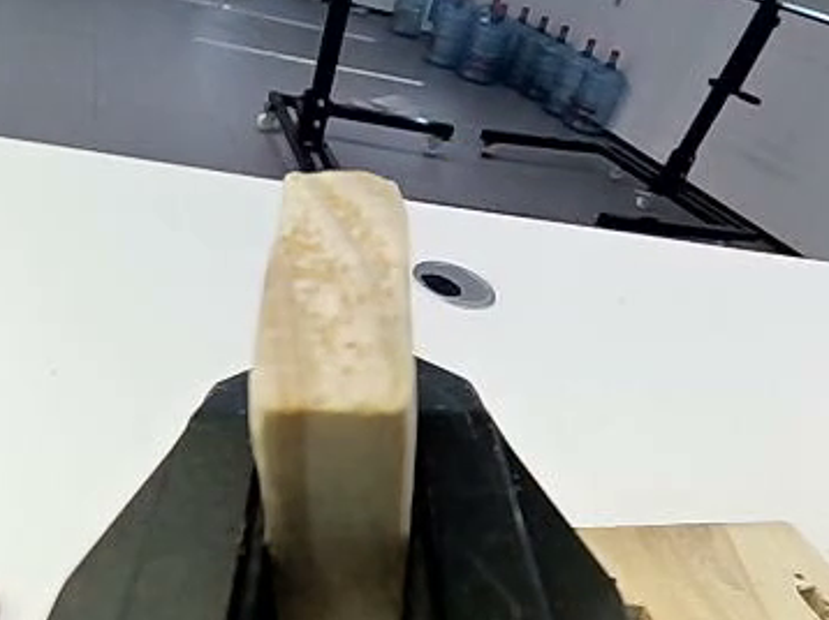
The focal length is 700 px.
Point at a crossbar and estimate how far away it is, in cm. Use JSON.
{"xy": [336, 341], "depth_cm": 6.1}
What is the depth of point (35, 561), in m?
0.229
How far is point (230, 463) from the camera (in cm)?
6.9
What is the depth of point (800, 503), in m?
0.367
